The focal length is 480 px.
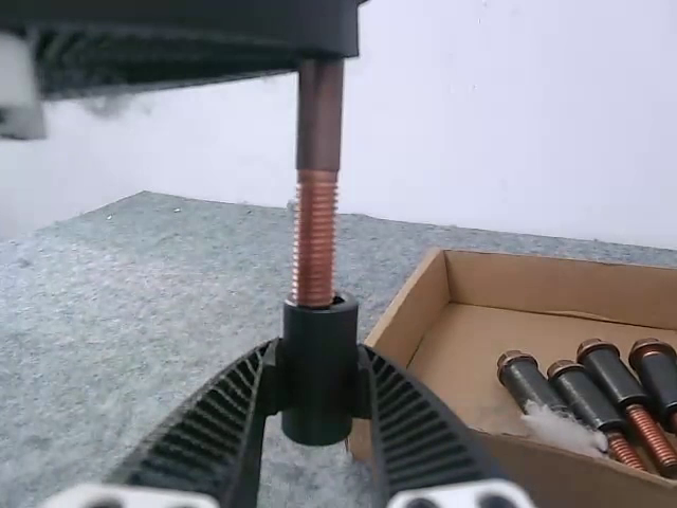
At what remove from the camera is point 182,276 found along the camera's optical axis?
16.56 inches

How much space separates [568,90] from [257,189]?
1.170 feet

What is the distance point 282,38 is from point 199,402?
0.235ft

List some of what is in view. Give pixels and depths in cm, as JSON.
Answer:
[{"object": "cardboard box", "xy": [422, 307], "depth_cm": 28.7}, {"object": "sleeve", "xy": [318, 370], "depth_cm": 11.2}]

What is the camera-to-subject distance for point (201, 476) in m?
0.077

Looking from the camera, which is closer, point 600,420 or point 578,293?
point 600,420

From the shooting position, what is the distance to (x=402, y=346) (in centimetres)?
26.0

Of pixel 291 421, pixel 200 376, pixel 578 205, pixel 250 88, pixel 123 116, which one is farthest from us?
pixel 123 116

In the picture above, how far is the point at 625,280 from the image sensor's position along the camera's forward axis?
278 mm

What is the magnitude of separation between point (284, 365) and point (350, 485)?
115mm

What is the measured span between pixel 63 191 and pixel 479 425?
82.2 centimetres

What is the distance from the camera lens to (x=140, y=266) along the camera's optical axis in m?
0.450

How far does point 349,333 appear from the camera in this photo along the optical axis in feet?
0.371

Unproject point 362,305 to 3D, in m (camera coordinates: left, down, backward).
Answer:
(-0.010, 0.037, -0.343)

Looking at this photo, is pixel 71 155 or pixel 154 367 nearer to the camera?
pixel 154 367

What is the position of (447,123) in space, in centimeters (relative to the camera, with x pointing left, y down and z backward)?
(-9.0, -11.9, -43.2)

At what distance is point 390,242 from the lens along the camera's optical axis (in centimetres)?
44.3

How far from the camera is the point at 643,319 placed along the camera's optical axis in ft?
0.928
